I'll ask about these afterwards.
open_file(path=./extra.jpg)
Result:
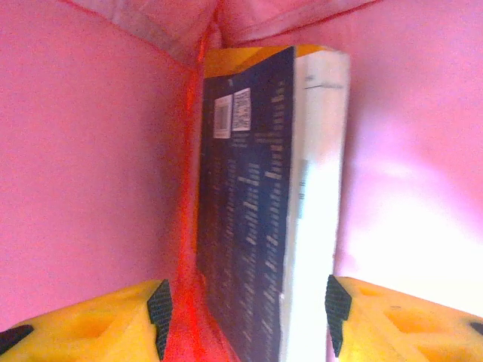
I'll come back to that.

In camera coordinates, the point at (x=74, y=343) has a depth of 2.3 inches.
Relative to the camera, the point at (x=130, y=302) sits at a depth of 2.9 inches.
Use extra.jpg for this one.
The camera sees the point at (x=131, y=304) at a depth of 2.9 inches.
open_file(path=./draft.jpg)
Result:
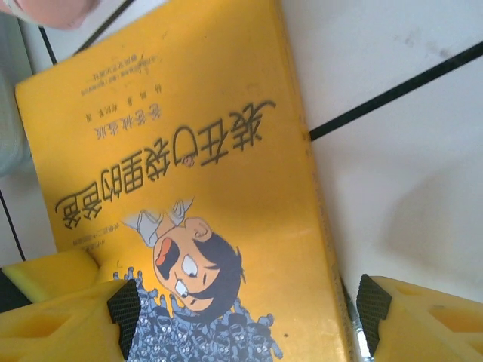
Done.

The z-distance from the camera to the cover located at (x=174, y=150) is 5.0 inches.
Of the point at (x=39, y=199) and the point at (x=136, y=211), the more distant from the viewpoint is the point at (x=39, y=199).
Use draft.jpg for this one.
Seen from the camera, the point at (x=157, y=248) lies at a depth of 5.3 inches.
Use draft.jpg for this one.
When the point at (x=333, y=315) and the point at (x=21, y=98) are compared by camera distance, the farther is the point at (x=21, y=98).
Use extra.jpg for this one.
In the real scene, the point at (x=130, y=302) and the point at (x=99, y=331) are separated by 0.4 inches, point to point.
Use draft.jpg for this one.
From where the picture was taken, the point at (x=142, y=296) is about 5.6 inches away.
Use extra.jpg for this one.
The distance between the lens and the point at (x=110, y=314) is 2.7 inches.
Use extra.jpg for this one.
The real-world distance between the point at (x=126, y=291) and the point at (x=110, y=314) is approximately 0.4 inches.
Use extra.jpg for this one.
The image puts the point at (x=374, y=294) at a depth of 3.0 inches.
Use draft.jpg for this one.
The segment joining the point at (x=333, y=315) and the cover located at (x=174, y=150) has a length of 3.5 inches.
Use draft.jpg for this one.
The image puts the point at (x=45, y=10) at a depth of 5.4 inches.
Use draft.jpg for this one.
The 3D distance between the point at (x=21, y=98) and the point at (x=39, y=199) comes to 2.6 inches.
